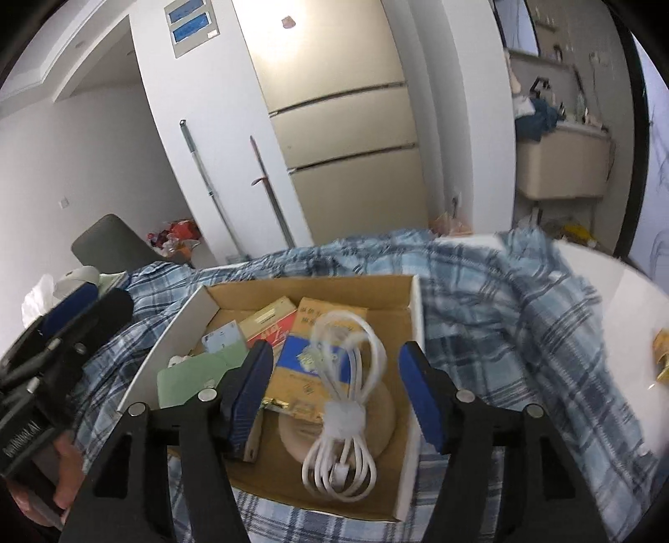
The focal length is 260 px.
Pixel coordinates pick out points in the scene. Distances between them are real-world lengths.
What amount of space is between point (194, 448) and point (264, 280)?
0.704 ft

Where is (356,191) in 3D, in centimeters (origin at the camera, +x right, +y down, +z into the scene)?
(9.1, -35.1, 98.3)

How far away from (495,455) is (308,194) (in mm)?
1028

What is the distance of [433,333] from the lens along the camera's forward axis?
201 millimetres

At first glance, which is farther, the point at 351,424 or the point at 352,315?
the point at 352,315

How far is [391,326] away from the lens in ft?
0.723

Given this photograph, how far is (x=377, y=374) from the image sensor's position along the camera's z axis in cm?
15.2

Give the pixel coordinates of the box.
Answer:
[414, 318]

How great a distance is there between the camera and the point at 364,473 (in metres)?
0.116

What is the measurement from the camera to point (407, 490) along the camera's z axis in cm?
8.8

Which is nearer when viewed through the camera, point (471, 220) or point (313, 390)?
point (313, 390)

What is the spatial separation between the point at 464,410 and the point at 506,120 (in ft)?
4.030

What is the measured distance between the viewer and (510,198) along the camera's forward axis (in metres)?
0.996

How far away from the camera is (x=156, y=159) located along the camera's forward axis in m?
2.414

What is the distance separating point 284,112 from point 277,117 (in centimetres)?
3.3

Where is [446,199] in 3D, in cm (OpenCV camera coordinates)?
(70.0, -49.4, 143.7)

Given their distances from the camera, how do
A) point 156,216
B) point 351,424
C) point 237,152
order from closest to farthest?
point 351,424
point 237,152
point 156,216

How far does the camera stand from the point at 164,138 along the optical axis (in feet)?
4.145
